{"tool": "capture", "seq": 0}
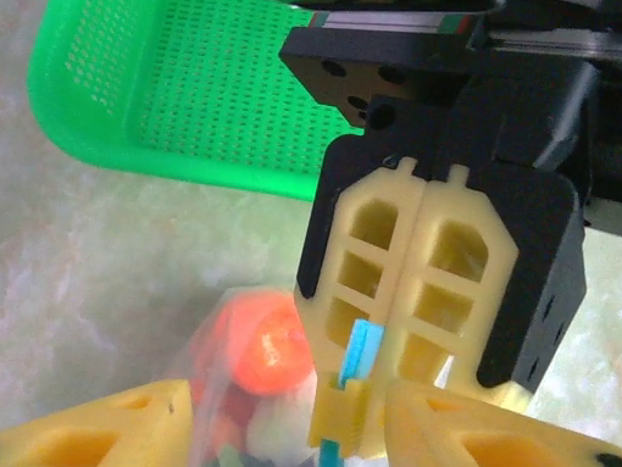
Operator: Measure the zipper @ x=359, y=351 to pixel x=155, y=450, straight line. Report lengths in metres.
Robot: 0.045 m
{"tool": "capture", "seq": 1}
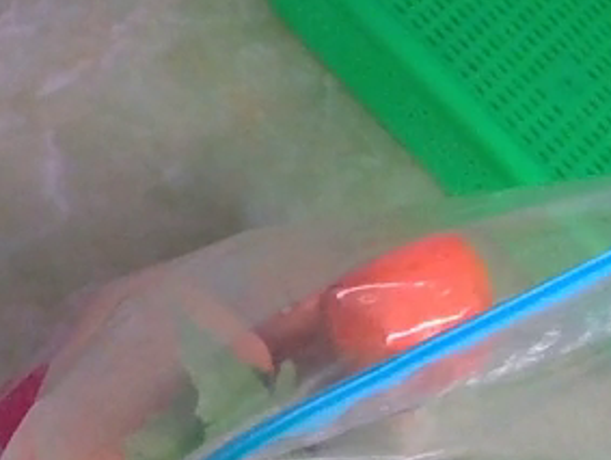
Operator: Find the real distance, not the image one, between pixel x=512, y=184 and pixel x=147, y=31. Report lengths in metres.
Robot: 0.191 m
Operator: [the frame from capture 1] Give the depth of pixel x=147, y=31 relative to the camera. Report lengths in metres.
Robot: 0.414 m
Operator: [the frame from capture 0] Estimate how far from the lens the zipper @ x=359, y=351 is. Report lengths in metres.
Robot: 0.100 m
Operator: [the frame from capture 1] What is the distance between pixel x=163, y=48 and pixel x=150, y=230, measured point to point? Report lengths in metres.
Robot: 0.094 m
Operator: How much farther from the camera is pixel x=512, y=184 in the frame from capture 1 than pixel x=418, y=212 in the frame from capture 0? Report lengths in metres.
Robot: 0.244 m
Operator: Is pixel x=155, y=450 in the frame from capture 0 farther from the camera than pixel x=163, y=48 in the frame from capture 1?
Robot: no
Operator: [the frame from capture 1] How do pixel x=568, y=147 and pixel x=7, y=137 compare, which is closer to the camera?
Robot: pixel x=7, y=137
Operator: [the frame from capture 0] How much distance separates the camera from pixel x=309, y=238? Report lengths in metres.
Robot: 0.112 m
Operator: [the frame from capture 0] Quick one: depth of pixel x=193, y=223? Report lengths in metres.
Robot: 0.388 m
